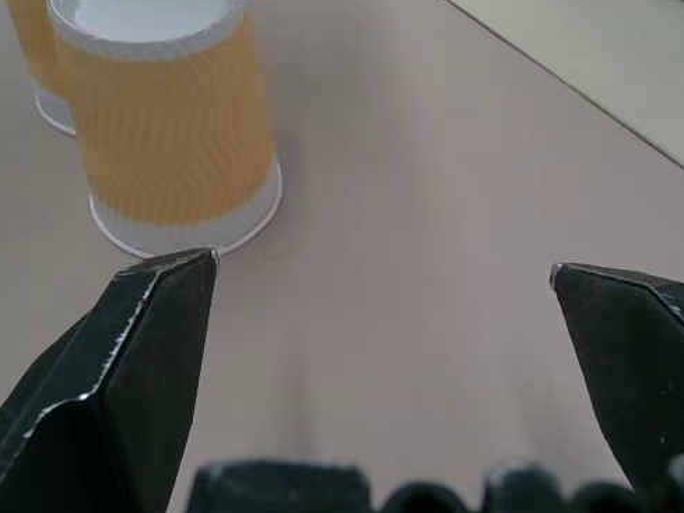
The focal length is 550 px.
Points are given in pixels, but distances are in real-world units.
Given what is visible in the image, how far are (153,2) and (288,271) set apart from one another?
10.0 cm

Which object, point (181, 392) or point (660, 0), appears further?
point (660, 0)

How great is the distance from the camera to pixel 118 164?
0.171 m

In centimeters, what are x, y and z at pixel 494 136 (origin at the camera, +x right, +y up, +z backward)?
(7.4, 5.8, -26.4)

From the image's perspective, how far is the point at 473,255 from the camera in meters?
0.219

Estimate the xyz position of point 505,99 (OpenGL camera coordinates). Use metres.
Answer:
(0.085, 0.082, -0.283)

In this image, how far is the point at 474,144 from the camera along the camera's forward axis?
0.850ft

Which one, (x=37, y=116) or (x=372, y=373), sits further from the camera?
(x=37, y=116)

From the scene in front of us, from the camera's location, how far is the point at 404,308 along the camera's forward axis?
0.661ft

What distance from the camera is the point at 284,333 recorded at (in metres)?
0.192

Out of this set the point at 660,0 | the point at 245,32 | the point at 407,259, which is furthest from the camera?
the point at 660,0

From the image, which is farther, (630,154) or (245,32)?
(630,154)

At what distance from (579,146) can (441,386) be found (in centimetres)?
15.2

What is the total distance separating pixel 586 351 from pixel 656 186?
19.9cm

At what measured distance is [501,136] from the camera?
0.264 meters

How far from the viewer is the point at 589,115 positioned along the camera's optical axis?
0.921 feet

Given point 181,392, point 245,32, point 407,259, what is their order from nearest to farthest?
point 181,392 → point 245,32 → point 407,259

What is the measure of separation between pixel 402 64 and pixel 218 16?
0.154 meters

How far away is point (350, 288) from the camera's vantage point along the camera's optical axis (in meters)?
0.205

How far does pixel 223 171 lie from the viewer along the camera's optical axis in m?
0.187

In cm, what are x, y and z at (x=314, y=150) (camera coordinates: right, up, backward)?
(-1.3, 4.8, -24.7)

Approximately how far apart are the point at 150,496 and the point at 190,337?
2.5 cm

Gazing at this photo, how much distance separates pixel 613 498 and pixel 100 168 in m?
0.171
